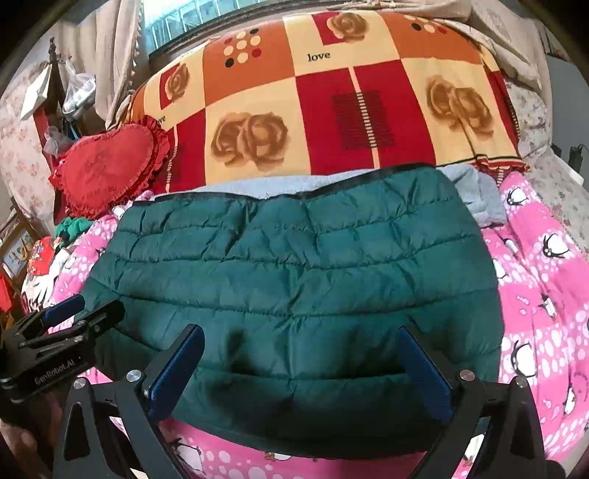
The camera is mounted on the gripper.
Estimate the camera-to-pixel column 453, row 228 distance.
6.2 inches
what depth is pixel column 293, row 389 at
4.7 inches
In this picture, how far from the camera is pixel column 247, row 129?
18.5 inches
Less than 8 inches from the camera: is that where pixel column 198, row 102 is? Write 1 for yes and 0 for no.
0
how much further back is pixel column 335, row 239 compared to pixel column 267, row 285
1.2 inches
